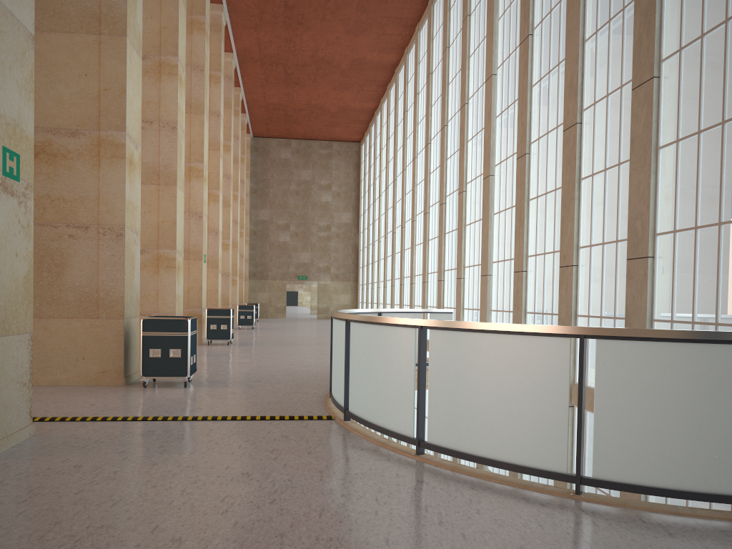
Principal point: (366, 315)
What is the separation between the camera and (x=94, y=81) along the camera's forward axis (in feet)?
45.4

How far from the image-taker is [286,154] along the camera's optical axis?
61020 mm

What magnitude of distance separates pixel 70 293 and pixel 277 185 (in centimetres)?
4869

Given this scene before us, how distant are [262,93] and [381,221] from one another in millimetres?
13054

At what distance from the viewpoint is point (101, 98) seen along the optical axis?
13.8m

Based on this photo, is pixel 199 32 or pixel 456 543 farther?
pixel 199 32

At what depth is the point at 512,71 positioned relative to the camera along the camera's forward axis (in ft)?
67.2

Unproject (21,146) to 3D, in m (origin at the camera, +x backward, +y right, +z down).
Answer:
(-8.46, -4.61, -2.26)

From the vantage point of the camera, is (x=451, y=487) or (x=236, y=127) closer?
(x=451, y=487)

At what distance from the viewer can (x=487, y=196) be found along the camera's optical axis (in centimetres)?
2237

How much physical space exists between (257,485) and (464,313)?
1958 centimetres

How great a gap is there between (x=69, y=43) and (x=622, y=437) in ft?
44.8

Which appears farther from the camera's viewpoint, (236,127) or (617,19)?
(236,127)

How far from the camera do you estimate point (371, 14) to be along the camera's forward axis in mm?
34052

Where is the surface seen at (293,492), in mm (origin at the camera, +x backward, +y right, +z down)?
(-6549, -751, 1824)

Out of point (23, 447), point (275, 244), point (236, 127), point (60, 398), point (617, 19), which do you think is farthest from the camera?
point (275, 244)

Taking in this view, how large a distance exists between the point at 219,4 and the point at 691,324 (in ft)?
100

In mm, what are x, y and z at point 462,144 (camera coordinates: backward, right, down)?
(-25663, 3930, -6946)

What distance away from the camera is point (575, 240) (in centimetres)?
1564

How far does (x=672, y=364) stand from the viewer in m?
6.16

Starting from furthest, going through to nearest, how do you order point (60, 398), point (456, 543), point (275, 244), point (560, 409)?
1. point (275, 244)
2. point (60, 398)
3. point (560, 409)
4. point (456, 543)

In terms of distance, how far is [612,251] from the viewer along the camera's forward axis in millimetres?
14076

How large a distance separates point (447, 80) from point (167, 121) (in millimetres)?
13713
